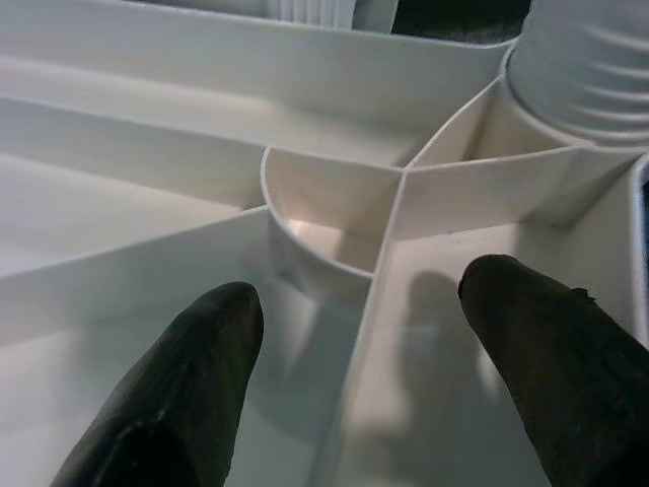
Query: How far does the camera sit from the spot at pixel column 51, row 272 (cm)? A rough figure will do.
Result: 12 centimetres.
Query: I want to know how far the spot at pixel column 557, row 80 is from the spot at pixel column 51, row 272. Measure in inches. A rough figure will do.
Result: 6 inches.
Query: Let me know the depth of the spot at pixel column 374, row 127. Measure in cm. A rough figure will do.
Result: 16 centimetres.
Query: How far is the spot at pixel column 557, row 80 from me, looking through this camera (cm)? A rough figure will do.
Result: 10 centimetres.
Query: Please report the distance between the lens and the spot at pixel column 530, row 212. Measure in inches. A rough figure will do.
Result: 5 inches.
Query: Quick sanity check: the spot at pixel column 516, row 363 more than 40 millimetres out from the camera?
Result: Yep.
